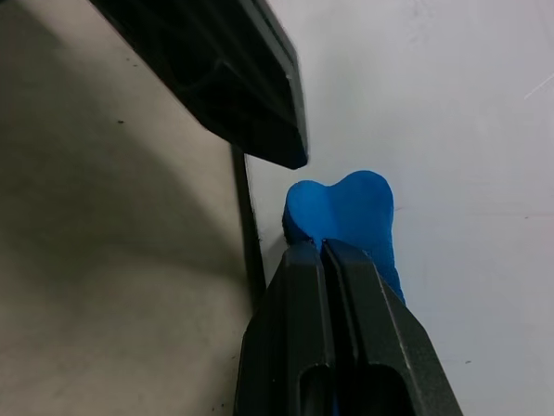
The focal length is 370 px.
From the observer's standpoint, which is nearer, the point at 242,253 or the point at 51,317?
the point at 51,317

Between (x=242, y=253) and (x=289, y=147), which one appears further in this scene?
(x=242, y=253)

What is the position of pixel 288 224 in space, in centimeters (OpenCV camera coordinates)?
(0.3, 0.5, 10.9)

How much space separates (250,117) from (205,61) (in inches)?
0.64

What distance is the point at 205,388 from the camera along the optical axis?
8.9 cm

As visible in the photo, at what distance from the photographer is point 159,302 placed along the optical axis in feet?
0.297

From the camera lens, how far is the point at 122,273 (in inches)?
3.46

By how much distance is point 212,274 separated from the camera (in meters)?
0.108

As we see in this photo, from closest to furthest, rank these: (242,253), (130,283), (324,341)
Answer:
(324,341), (130,283), (242,253)

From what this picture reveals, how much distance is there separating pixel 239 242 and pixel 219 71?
2.43 inches

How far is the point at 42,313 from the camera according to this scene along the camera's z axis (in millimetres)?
73

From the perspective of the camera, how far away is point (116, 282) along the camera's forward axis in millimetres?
86

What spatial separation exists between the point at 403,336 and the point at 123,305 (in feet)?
0.202

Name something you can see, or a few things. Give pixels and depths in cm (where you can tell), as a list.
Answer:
- eraser (344, 214): 11.1 cm
- white board (431, 130)

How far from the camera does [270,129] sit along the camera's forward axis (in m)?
0.088

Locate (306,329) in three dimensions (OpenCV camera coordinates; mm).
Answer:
(5, 20, 61)

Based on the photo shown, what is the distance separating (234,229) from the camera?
4.86 inches
